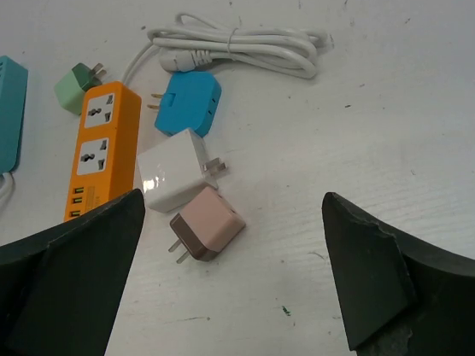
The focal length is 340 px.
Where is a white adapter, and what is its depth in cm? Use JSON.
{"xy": [176, 168], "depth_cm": 28.0}
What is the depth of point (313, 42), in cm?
28.6
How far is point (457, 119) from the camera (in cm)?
24.2
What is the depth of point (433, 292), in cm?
6.4
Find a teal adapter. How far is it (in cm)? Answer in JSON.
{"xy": [2, 80], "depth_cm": 41.1}
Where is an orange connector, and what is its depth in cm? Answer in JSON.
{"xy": [104, 161], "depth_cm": 30.7}
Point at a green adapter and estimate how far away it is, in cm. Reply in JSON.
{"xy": [70, 90], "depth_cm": 36.8}
